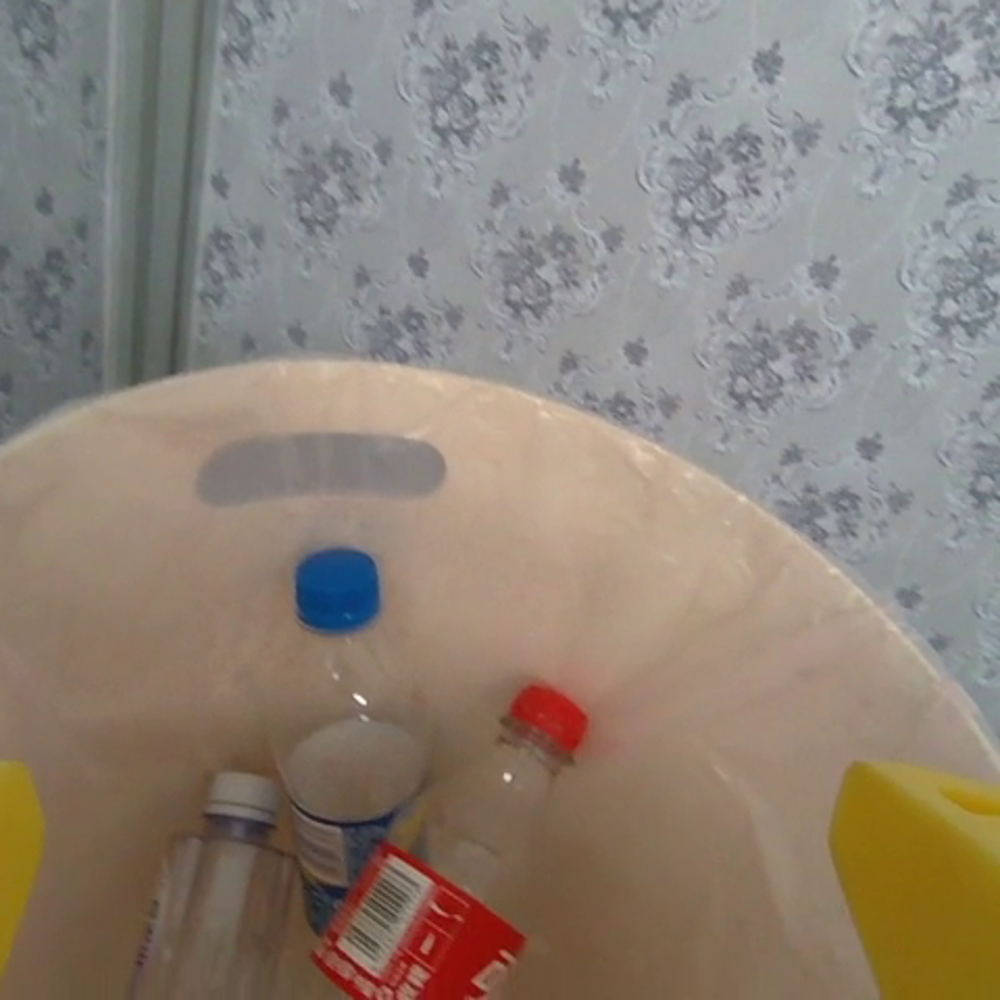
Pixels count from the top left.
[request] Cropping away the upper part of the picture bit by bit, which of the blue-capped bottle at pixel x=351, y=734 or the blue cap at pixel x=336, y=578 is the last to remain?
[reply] the blue-capped bottle
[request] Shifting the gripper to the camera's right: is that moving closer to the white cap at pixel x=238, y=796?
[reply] no
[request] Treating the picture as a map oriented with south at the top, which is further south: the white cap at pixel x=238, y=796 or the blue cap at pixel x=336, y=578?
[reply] the blue cap
